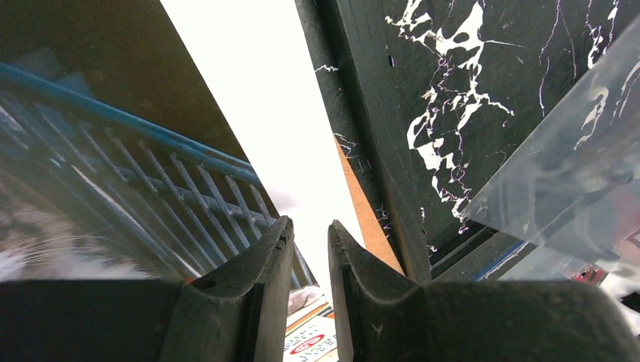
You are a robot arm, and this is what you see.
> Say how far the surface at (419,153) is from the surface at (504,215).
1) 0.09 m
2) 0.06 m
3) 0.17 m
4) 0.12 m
3
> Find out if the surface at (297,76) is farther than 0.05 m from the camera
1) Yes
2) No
1
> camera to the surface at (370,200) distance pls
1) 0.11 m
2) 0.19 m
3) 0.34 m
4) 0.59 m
2
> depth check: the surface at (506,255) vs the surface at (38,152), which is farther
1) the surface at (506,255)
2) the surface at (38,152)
1
